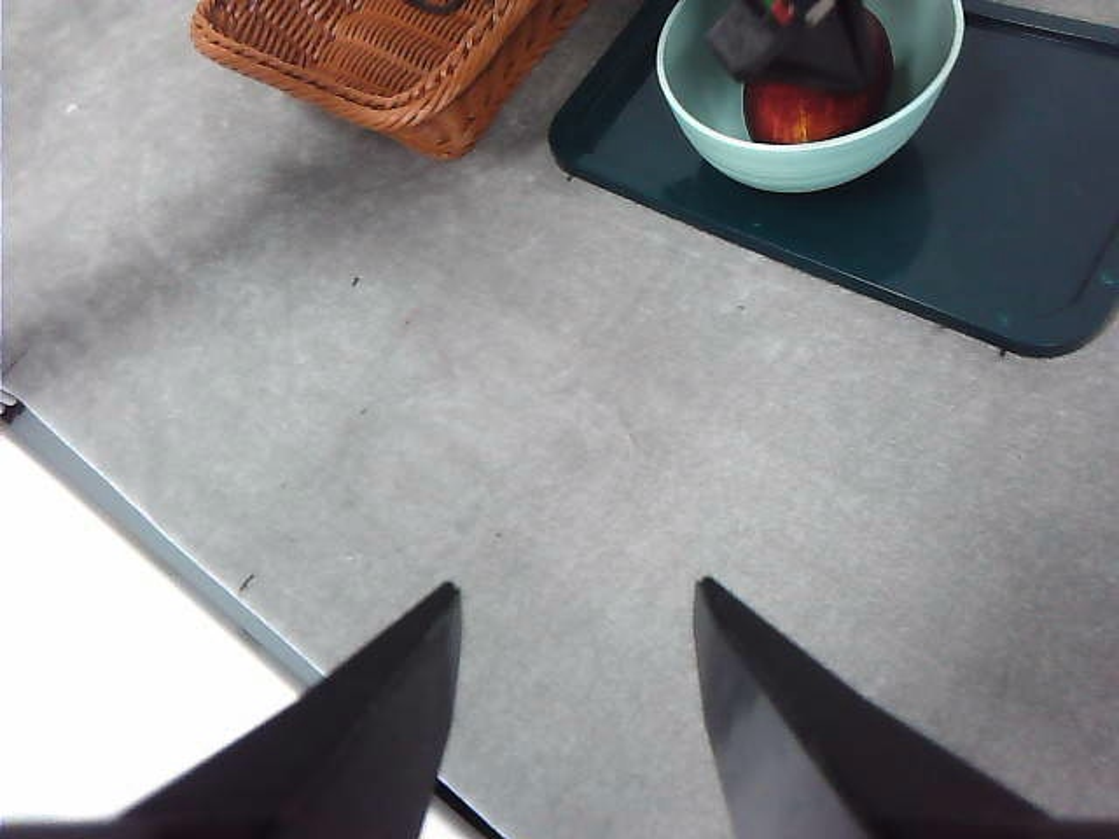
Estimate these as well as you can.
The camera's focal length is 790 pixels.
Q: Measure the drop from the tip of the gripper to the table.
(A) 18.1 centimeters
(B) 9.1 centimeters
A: (A) 18.1 centimeters
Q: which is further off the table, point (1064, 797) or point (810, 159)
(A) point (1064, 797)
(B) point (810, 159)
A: (B) point (810, 159)
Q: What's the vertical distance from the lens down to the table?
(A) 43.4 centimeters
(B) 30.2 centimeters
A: (B) 30.2 centimeters
